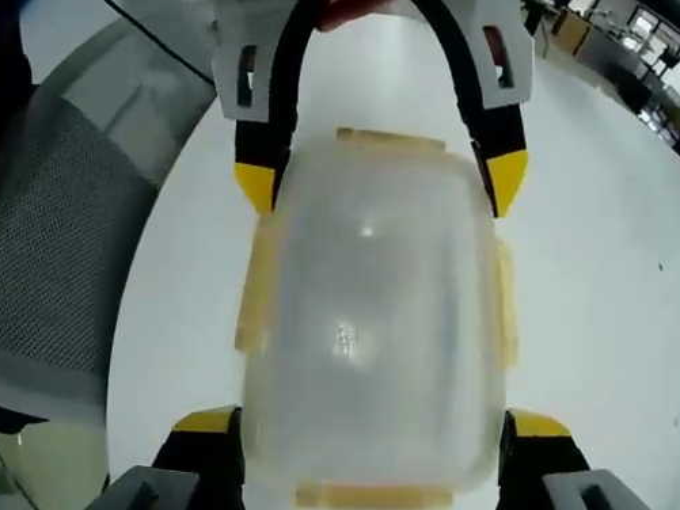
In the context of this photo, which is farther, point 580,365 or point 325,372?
point 580,365

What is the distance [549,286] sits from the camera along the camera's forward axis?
0.19 m

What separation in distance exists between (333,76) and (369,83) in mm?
46

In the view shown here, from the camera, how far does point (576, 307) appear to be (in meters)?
0.18

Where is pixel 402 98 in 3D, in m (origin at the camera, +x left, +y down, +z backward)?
(-0.064, -0.174, -0.278)

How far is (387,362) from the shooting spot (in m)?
0.12

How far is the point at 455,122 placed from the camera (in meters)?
0.26

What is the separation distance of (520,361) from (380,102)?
27.5 centimetres

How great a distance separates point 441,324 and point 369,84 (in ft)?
0.93

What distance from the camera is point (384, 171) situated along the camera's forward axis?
6.43 inches

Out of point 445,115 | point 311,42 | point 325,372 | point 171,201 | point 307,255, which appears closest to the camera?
point 325,372

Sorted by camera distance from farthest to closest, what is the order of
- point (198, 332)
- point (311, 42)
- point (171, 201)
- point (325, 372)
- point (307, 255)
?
point (311, 42), point (171, 201), point (198, 332), point (307, 255), point (325, 372)

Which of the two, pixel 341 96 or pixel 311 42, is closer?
pixel 341 96

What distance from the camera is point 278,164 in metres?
0.13

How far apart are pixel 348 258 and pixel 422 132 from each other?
18.0 cm

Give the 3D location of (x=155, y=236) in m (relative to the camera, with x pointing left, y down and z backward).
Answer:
(0.159, -0.020, -0.212)

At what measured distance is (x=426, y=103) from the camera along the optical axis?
10.86 inches

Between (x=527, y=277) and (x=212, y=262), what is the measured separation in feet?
0.79

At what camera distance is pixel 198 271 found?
0.646 ft

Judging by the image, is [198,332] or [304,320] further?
[198,332]

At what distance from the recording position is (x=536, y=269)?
19.4 cm

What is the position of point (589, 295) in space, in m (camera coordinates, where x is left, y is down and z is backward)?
(-0.221, 0.029, -0.184)

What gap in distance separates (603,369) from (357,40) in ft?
1.70
